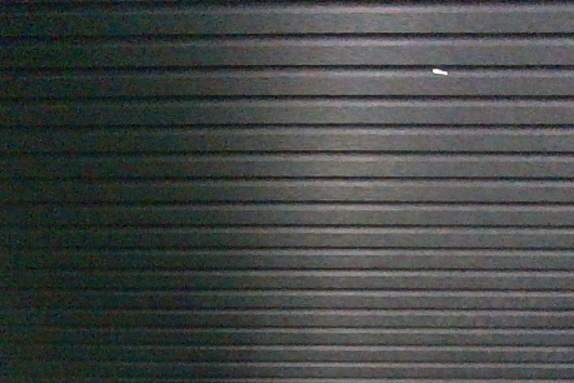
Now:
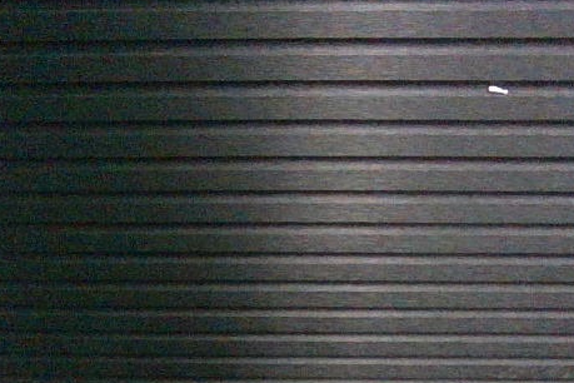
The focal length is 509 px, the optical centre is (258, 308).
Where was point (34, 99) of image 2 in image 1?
[104, 79]
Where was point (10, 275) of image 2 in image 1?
[77, 216]
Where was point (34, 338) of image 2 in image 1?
[92, 266]
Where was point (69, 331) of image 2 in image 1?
[119, 260]
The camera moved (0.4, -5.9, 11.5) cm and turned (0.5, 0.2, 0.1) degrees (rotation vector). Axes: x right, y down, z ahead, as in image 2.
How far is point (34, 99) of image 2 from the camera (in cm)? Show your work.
Match in image 1: (104, 79)
Lens distortion: small
Corrected for the turn = (104, 79) rotated by (-0.5, -0.2, -0.1) degrees = (102, 84)
Disparity in x = 102 - 34 = 68 px
Pixels from centre = 102 - 258 = -156 px
Depth = (focal length * move right - pixels from centre * move ahead) / disparity = (509 * 0.4 - (-156) * 11.5) / 68 = (203.6 - (-1794)) / 68 = 1997.6 / 68 = 29.4 cm
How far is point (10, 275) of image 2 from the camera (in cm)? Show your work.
Match in image 1: (77, 216)
Lens distortion: small
Corrected for the turn = (77, 216) rotated by (-0.5, -0.2, -0.1) degrees = (75, 221)
Disparity in x = 75 - 10 = 65 px
Pixels from centre = 75 - 258 = -183 px
Depth = (focal length * move right - pixels from centre * move ahead) / disparity = (509 * 0.4 - (-183) * 11.5) / 65 = (203.6 - (-2104.5)) / 65 = 2308.1 / 65 = 35.5 cm
